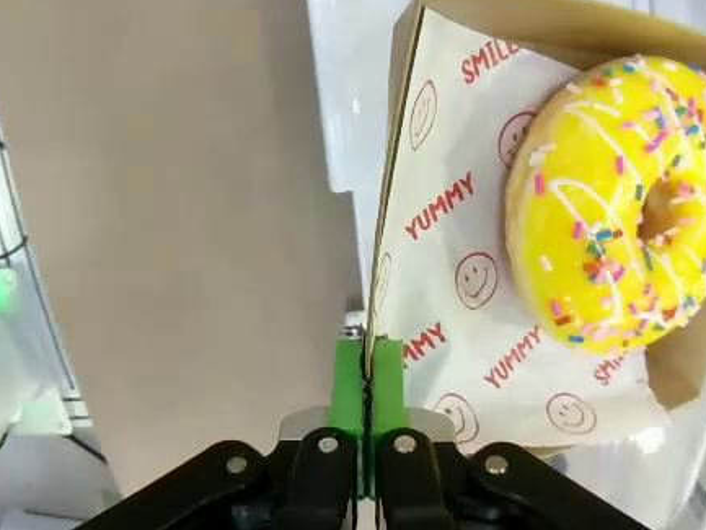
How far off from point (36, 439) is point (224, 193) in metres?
1.63

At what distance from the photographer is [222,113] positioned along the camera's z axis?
0.41 meters

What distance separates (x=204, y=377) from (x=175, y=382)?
0.03 meters

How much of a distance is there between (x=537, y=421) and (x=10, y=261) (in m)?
0.61

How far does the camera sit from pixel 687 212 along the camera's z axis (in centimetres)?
14.8

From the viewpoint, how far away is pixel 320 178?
1.411 ft

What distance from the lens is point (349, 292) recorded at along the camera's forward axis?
18.52 inches

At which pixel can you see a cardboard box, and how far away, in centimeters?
(467,300), 16.2 centimeters

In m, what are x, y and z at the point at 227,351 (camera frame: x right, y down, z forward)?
(-0.104, 0.073, 0.487)

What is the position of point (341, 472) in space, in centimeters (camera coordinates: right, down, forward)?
(-0.2, 3.7, 10.1)

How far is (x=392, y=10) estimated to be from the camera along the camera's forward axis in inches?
14.70

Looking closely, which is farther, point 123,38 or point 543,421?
point 123,38

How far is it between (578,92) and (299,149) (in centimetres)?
30.0

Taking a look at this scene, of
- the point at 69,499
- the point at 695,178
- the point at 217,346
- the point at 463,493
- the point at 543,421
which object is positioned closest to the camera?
the point at 463,493

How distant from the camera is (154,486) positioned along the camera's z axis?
0.317ft

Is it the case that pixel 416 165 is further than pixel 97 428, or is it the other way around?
pixel 97 428

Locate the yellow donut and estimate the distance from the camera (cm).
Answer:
(630, 201), 13.8 cm

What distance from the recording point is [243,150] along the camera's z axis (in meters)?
0.42

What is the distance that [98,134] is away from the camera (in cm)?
40.6
